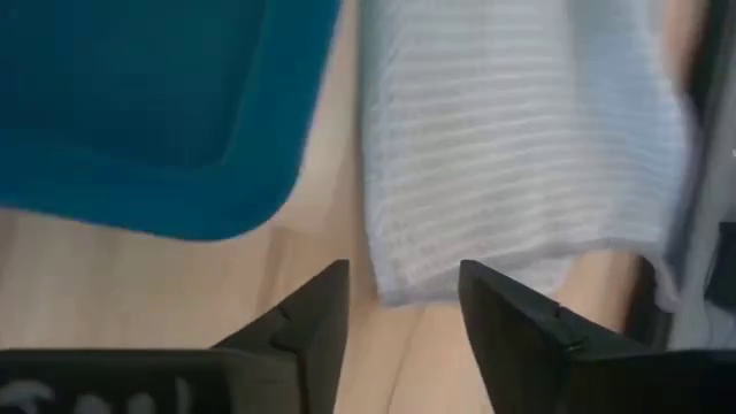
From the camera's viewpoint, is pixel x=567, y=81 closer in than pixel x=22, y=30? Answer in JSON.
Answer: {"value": false}
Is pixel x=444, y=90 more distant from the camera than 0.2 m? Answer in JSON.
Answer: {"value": false}
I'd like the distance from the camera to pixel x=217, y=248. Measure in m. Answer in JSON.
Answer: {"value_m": 0.137}
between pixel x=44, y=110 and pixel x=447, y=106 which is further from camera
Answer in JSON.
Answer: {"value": "pixel x=447, y=106"}
